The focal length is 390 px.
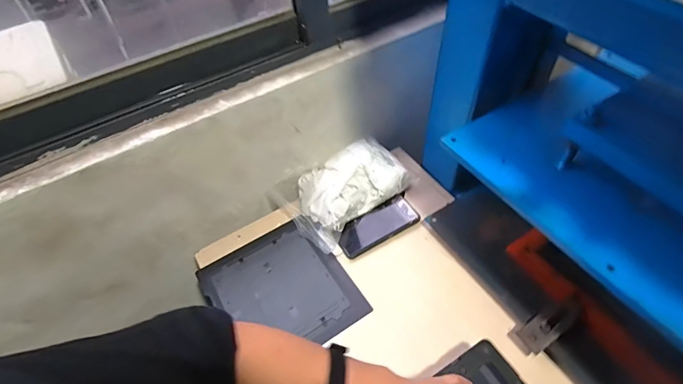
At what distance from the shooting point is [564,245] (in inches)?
18.07

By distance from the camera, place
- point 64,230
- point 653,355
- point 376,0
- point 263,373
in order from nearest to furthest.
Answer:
point 263,373
point 653,355
point 64,230
point 376,0

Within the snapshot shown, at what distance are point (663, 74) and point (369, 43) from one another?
1.426 feet

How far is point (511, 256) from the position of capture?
0.650 m

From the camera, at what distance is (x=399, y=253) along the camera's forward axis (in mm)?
695

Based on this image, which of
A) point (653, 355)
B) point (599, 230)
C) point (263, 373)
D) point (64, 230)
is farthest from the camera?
point (64, 230)

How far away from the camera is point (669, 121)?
0.452 meters

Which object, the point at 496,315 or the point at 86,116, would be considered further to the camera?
the point at 496,315

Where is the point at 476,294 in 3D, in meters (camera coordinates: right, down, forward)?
(0.223, 0.169, 0.644)

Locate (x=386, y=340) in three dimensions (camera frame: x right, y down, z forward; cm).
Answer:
(7.1, 23.4, 61.6)

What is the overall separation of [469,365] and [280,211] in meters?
0.424

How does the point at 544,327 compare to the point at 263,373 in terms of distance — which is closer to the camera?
the point at 263,373

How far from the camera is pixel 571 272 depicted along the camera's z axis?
0.576 m

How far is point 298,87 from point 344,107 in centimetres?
11.4

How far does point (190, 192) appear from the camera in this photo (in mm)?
662

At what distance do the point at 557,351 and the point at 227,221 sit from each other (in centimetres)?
59.7

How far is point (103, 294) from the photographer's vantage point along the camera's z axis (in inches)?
26.61

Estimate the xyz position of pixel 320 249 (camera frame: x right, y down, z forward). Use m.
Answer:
(-0.037, 0.103, 0.703)

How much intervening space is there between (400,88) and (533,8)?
0.309 m

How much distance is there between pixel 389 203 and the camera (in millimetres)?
759

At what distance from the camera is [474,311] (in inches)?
24.65

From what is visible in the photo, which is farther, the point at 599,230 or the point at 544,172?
the point at 544,172

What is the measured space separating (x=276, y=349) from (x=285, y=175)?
16.36 inches
